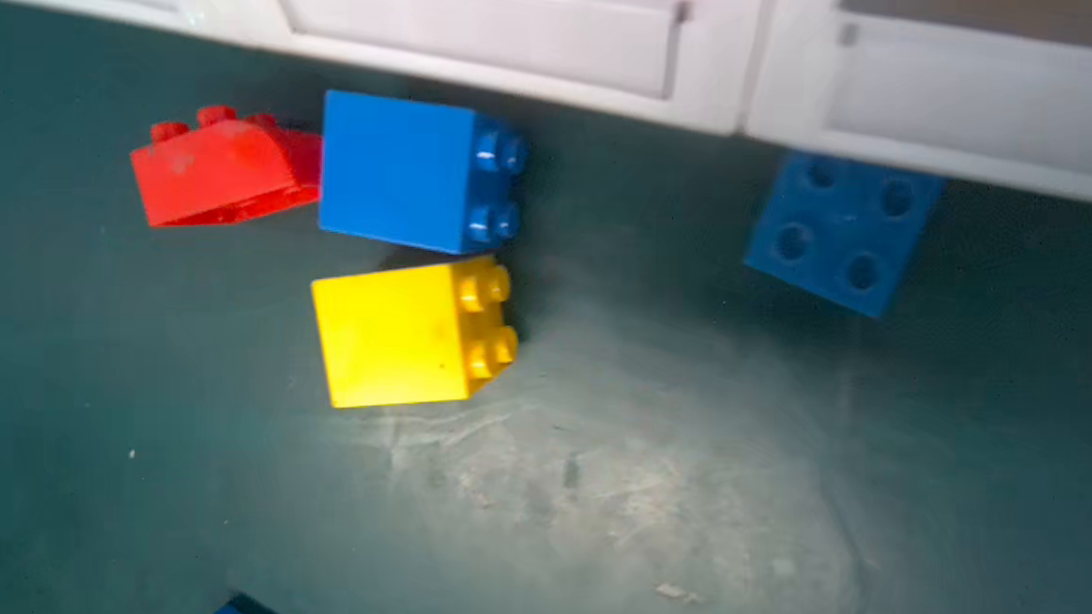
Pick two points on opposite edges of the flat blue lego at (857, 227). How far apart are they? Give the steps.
Physical size ≈ 3.3 cm
Edges: (772, 191), (912, 251)
Apparent size = √((912 − 772)² + (251 − 191)²) = 152 px
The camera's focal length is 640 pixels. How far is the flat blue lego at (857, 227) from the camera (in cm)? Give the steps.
Depth = focal length × physical size / apparent size = 640 × 3.3 / 152 = 13.9 cm
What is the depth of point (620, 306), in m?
0.179
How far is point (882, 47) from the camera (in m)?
0.114
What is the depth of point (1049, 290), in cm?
15.4
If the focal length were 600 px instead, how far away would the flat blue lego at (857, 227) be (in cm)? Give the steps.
Depth = focal length × physical size / apparent size = 600 × 3.3 / 152 = 13.0 cm
